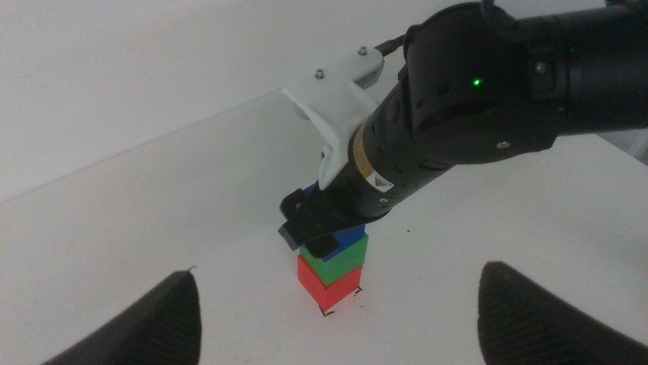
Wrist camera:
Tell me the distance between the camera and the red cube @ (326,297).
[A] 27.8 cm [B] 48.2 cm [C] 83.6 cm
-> B
